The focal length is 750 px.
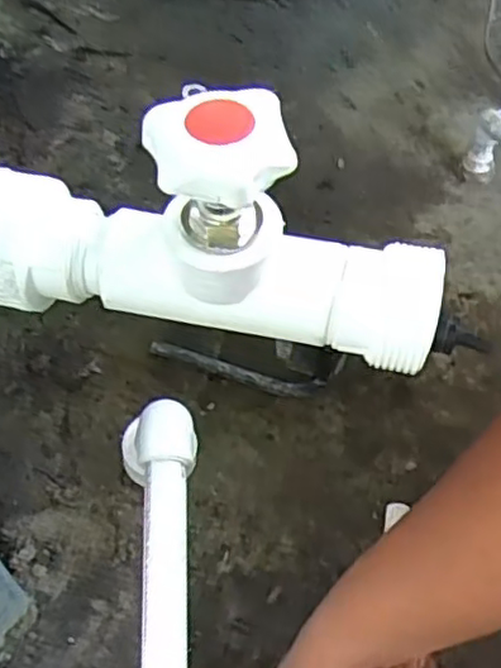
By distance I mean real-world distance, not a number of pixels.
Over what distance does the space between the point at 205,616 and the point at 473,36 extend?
78.7 centimetres

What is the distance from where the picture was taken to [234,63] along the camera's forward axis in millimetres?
935

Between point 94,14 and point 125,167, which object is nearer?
point 125,167

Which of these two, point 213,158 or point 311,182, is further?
point 311,182

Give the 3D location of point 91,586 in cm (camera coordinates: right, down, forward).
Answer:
(-12.8, 20.3, 59.3)

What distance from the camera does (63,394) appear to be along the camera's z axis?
0.690 m

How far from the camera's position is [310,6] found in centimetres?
99.7

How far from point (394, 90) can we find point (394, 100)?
1.8cm

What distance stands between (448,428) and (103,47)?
0.629 m

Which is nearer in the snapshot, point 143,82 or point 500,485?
point 500,485

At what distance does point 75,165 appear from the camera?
2.704ft

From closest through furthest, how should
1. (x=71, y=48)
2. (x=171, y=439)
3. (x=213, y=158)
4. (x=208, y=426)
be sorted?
(x=213, y=158), (x=171, y=439), (x=208, y=426), (x=71, y=48)

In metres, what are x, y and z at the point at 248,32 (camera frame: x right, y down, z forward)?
(-0.002, -0.383, 0.963)

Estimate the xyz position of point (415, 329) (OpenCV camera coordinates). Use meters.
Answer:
(0.065, -0.002, 0.294)

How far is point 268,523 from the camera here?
625 millimetres

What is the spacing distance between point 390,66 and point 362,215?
0.252 m

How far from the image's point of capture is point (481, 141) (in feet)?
2.623

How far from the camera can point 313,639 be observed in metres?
0.383

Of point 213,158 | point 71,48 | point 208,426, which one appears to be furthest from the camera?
point 71,48

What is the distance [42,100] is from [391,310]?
2.313 feet

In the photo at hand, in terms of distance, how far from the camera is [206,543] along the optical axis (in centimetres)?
61.7

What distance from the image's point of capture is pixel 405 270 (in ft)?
0.978

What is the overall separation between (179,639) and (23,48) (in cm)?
74.2
